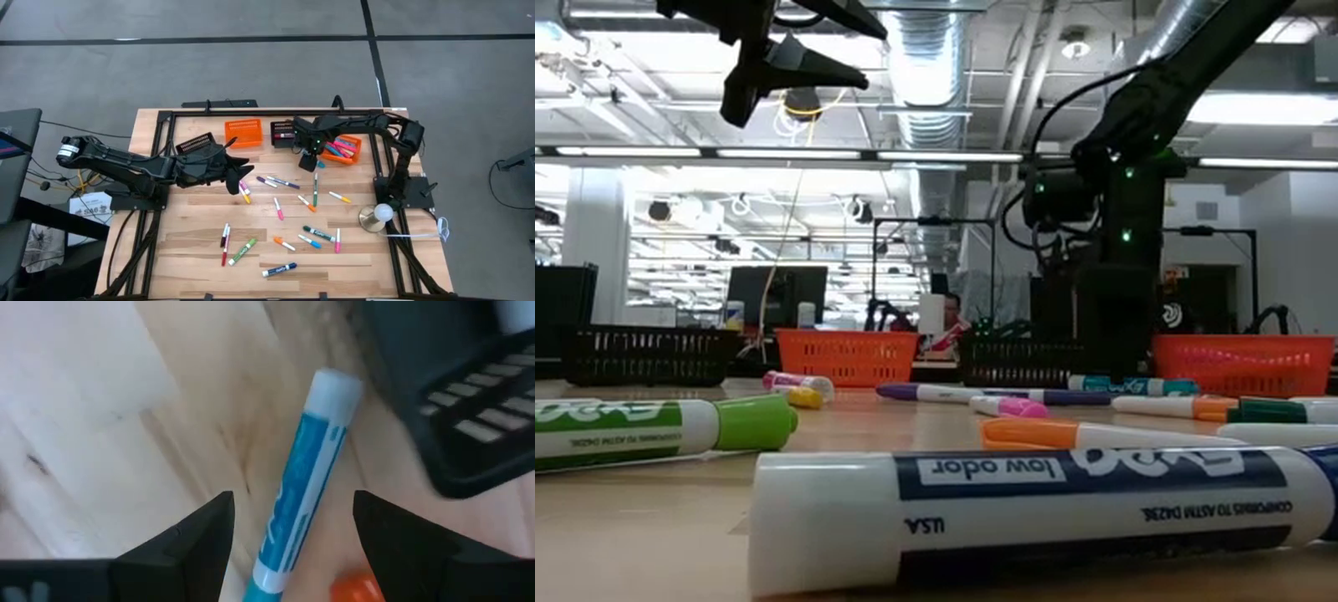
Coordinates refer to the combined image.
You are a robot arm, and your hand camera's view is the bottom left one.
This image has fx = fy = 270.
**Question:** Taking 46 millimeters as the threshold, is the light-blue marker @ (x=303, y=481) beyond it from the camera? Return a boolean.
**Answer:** true

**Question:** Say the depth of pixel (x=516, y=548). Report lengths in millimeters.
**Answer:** That's 127 millimeters.

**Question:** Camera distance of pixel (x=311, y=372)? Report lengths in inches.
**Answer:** Its depth is about 4.3 inches.

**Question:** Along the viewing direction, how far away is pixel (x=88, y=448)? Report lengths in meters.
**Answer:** The depth is 0.118 meters.

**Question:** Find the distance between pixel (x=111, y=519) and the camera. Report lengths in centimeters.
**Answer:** About 12.6 centimeters from the camera.

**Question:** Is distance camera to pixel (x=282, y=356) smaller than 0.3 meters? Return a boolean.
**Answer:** true

